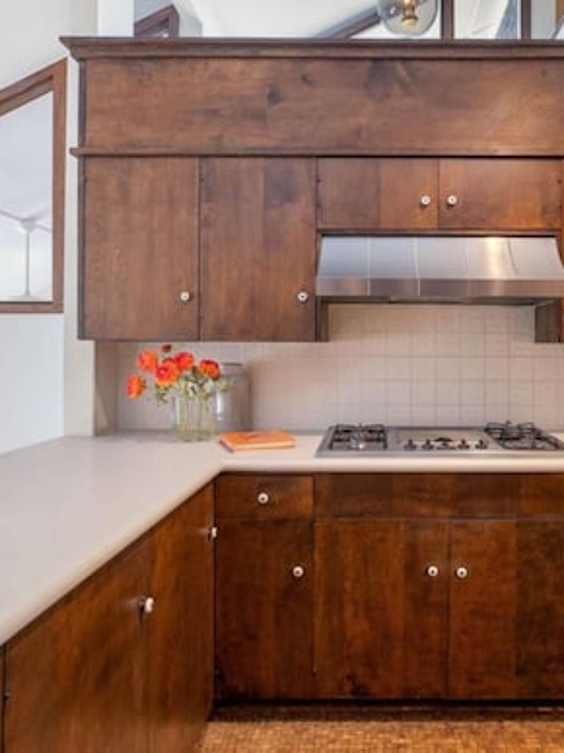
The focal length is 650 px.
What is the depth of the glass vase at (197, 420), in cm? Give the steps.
Endpoints: (194, 394), (194, 441)
Actual span ≈ 19.3 cm
Span in pixels = 441 - 394 = 47 px
Distance from the camera = focal length · actual span / span in pixels = 650 · 19.3 / 47 = 266.9 cm
